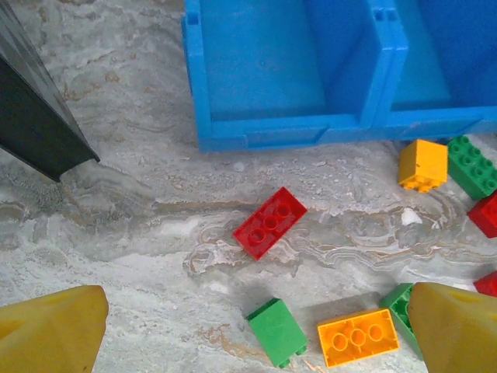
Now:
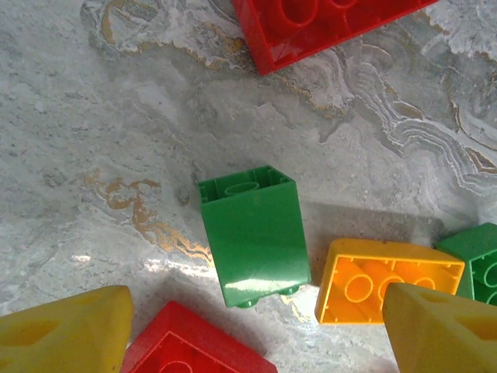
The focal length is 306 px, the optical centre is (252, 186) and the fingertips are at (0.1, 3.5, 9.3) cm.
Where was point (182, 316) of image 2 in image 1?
out of view
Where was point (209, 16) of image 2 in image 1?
[227, 247]
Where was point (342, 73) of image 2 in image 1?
[289, 245]
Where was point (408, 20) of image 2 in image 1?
[306, 213]
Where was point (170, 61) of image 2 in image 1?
[218, 269]
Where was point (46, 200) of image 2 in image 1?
[184, 349]
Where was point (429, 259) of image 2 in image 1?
[369, 313]
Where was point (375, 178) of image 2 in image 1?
[327, 284]
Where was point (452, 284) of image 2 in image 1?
[389, 322]
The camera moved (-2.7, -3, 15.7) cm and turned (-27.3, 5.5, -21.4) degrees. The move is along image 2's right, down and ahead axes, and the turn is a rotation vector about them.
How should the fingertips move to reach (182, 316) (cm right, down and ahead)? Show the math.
In image 1: out of view, so can't triangulate
Estimated depth ≈ 12.4 cm
Right of the camera = (x − centre x) × depth / focal length = (182 − 252) × 12.4 / 306 = -2.8 cm
Down from the camera = (y − centre y) × depth / focal length = (316 − 186) × 12.4 / 306 = 5.3 cm
Offset = (right, down, depth) − fingertips = (-2.8, 5.3, 12.4) − (0.1, 3.5, 9.3) = (-2.9, 1.8, 3.1) cm
Between the fingers? no
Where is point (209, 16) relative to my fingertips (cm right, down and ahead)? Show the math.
In image 1: (227, 247)
Lens distortion: small
With the camera's turn undone = (227, 247) rotated by (27.3, -5.5, 21.4) degrees = (203, 81)
Parallax in y = 81 − 16 = 65 px
Pixels from centre = 81 − 186 = -105 px
Depth = (focal length × move down − pixels from centre × move ahead) / parallax = (306 × (-3) − (-105) × 15.7) / 65 = (-918 − (-1648.5)) / 65 = 730.5 / 65 = 11.2 cm
Right of the camera = (x − centre x) × depth / focal length = (209 − 252) × 11.2 / 306 = -1.6 cm
Down from the camera = (y − centre y) × depth / focal length = (16 − 186) × 11.2 / 306 = -6.2 cm
Offset = (right, down, depth) − fingertips = (-1.6, -6.2, 11.2) − (0.1, 3.5, 9.3) = (-1.7, -9.7, 1.9) cm
Between the fingers? no
